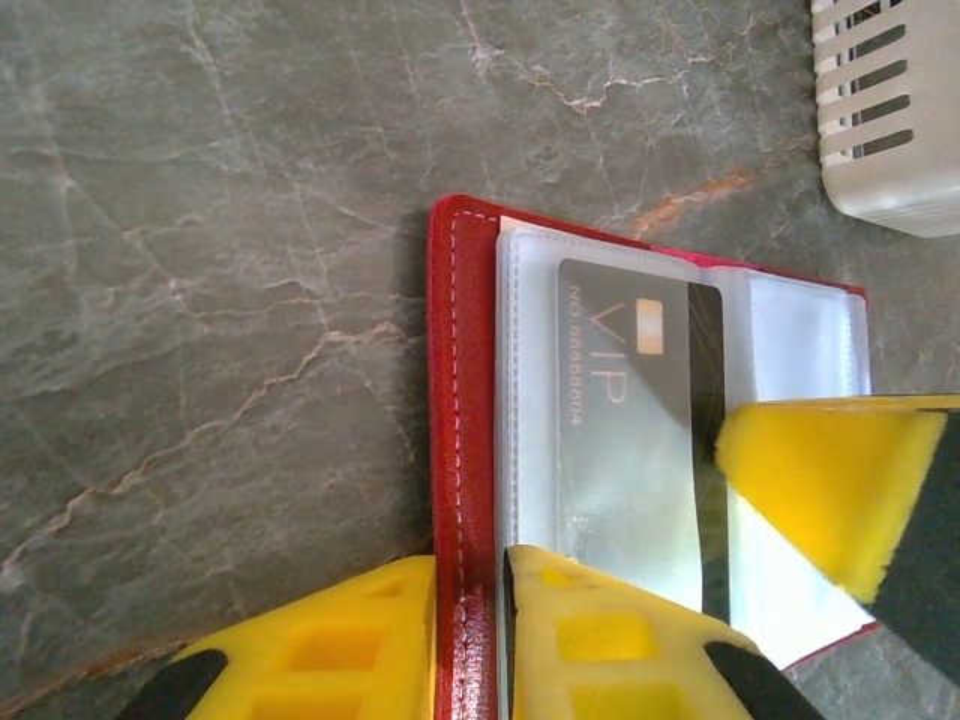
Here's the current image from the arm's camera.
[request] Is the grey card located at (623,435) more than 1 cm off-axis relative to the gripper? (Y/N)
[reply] Y
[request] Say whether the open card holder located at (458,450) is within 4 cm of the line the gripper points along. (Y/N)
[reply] Y
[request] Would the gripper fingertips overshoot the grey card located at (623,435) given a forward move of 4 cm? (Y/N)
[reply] Y
